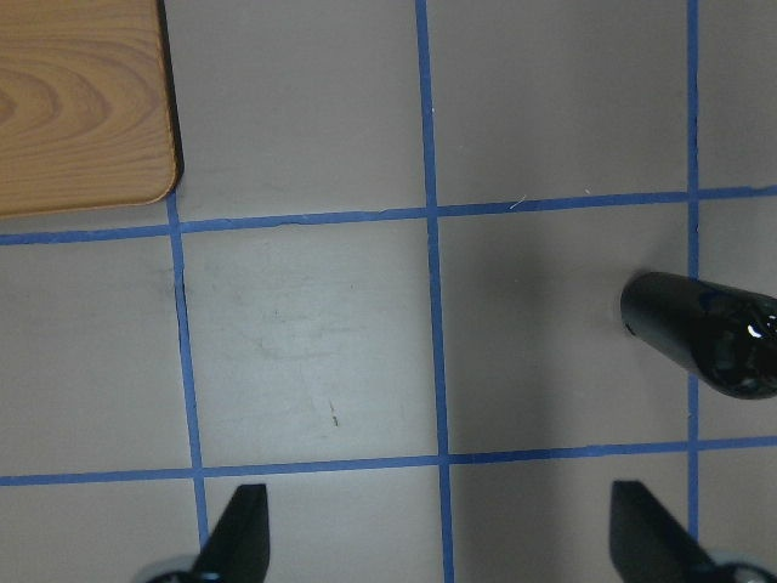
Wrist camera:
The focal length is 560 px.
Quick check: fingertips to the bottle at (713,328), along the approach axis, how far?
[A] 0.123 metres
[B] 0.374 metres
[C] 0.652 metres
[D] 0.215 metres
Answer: D
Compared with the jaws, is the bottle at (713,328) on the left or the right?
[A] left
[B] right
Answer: B
